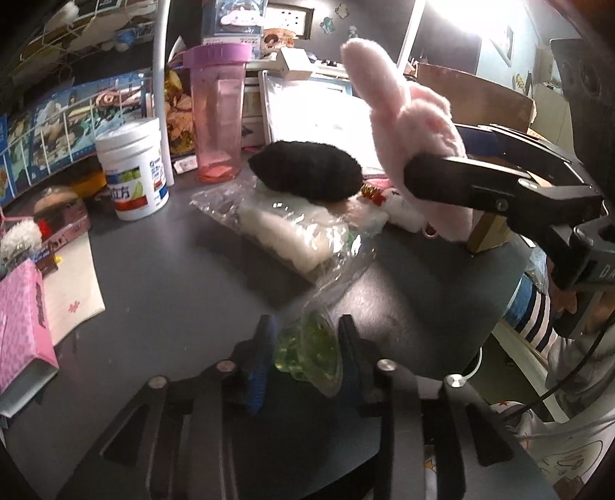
the black fuzzy plush located at x=305, y=175 depth (mm)	171
depth difference (the pink tumbler located at x=216, y=112 farther than the green squishy toy located at x=307, y=350) (mm)	99
closest between the point at x=165, y=357 and the white tub located at x=132, y=169	point at x=165, y=357
